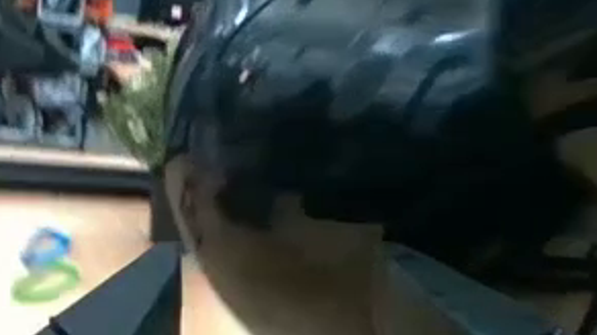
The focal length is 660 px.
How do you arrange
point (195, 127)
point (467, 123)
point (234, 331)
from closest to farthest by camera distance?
point (467, 123)
point (195, 127)
point (234, 331)

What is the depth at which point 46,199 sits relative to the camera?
2.280 ft

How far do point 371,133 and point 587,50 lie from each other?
3.4cm

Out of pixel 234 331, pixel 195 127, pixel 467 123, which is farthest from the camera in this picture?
pixel 234 331

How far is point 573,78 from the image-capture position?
102mm

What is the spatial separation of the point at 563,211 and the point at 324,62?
0.046 m

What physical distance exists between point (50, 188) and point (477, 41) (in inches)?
27.00

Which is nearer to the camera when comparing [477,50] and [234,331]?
[477,50]

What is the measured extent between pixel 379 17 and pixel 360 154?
0.95 inches

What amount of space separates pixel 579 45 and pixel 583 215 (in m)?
0.029

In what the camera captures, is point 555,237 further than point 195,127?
No

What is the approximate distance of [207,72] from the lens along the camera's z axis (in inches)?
5.27

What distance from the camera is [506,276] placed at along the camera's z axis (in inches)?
4.56

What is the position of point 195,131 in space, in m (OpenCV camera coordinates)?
(-0.022, -0.007, 0.135)

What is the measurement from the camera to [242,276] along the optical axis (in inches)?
5.27

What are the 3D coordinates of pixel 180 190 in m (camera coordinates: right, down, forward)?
(-0.026, 0.005, 0.142)

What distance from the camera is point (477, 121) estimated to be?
4.29 inches

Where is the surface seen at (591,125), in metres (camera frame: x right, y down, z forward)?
(0.043, -0.006, 0.105)

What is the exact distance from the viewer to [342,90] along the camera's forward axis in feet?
0.382

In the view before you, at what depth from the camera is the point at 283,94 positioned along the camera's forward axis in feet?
0.395

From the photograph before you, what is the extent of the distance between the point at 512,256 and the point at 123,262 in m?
0.531

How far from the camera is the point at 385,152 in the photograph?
0.372 feet

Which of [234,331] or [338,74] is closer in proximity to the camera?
[338,74]
